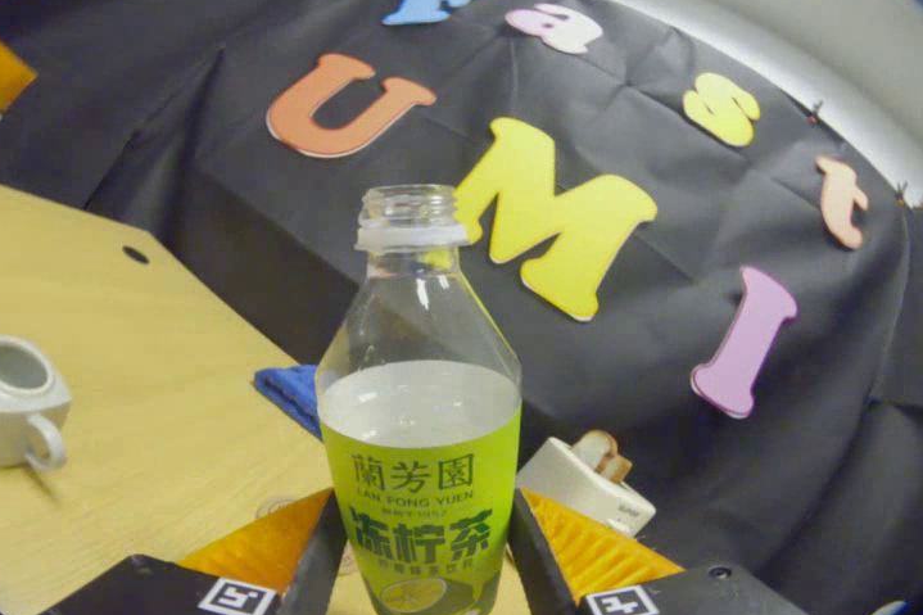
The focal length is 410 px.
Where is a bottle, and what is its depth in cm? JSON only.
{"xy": [416, 369], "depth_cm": 10.0}
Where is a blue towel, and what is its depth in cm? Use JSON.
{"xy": [285, 384], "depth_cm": 46.4}
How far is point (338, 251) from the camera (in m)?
0.673
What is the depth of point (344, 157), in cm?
72.8
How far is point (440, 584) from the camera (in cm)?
10.7
